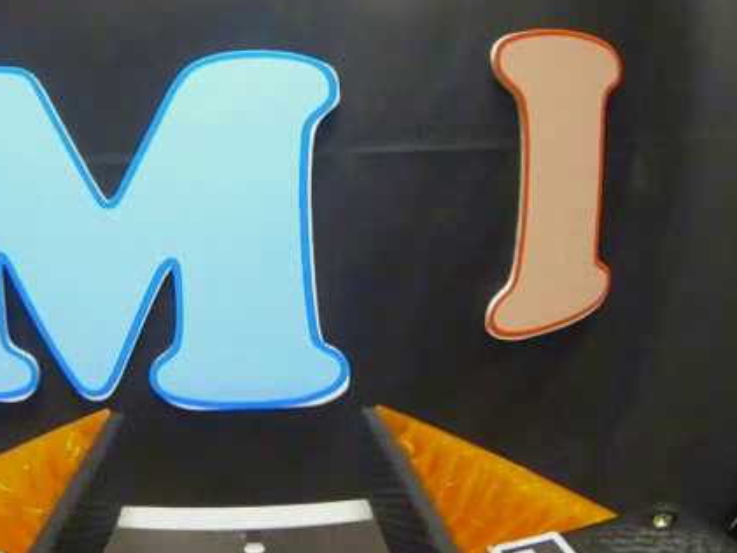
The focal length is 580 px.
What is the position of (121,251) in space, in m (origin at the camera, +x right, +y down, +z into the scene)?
(-0.168, -0.016, 0.355)

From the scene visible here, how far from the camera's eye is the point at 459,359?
0.471 meters

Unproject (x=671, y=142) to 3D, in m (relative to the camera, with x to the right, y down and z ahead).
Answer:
(0.321, -0.135, 0.502)

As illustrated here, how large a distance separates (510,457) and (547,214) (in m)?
0.279

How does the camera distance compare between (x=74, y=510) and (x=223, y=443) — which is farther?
(x=223, y=443)

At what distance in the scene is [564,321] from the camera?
50.5 cm

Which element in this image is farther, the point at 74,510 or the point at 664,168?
the point at 664,168

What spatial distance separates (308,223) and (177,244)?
93mm

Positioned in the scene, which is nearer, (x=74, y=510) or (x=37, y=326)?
(x=74, y=510)

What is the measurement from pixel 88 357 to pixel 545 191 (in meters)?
0.391

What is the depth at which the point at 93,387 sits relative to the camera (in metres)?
0.372

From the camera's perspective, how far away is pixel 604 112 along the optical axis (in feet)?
1.519

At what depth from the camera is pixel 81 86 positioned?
33.6cm

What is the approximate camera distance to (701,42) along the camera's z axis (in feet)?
1.574

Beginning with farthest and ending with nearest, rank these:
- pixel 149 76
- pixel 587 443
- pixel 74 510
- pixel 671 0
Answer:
1. pixel 587 443
2. pixel 671 0
3. pixel 149 76
4. pixel 74 510

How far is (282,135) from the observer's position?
37.2 centimetres

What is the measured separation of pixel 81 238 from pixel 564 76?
0.418 metres

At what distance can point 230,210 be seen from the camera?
0.369 meters

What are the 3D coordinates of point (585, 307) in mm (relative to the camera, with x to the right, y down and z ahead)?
(211, 40, 512)

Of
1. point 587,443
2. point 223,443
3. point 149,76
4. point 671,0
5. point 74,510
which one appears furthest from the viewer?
point 587,443

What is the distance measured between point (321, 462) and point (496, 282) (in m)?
0.222

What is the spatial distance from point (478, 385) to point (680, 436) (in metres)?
0.325

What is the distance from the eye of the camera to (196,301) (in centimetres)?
37.5
